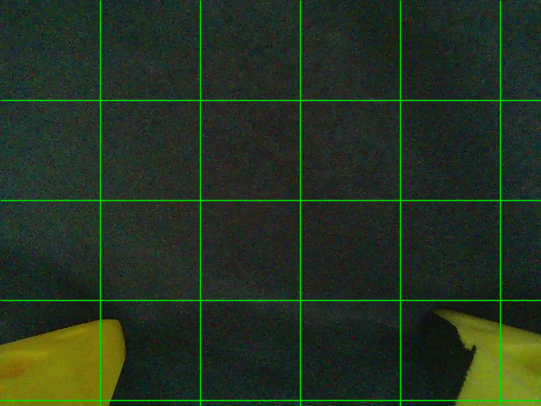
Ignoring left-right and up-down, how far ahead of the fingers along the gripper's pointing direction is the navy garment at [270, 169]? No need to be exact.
14 millimeters
